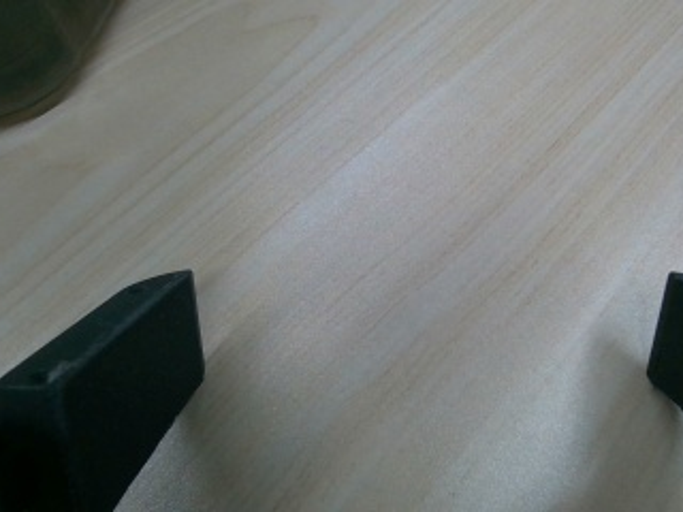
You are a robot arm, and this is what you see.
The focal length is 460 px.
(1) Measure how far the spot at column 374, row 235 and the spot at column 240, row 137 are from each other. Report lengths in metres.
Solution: 0.048 metres or so.
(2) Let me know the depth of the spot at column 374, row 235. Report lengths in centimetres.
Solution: Looks like 11.2 centimetres.
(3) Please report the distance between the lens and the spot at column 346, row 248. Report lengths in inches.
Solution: The depth is 4.4 inches.
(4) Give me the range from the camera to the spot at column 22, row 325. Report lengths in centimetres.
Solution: About 10.9 centimetres.
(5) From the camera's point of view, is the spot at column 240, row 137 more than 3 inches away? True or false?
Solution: True.
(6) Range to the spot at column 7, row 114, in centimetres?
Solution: The spot at column 7, row 114 sits about 13.4 centimetres away.
